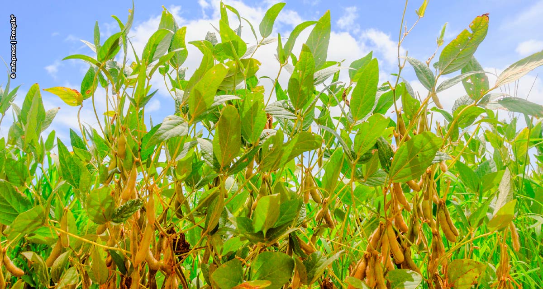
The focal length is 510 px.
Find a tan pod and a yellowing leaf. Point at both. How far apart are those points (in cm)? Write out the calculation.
Tan pod: pixel (394, 245), depth: about 58.0 cm
Yellowing leaf: pixel (67, 95), depth: about 65.5 cm
Difference across the image: about 44.2 cm
Depth difference = 65.5 - 58.0 = 7.5 cm
Distance = sqrt(difference across the image^2 + depth difference^2) = sqrt(44.2^2 + 7.5^2) = 44.8 cm
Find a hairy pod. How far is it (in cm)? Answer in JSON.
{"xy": [144, 244], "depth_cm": 53.5}
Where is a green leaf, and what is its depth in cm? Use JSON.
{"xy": [302, 80], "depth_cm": 57.6}
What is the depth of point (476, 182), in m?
0.718
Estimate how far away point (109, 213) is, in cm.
54.3
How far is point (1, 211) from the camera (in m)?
0.596
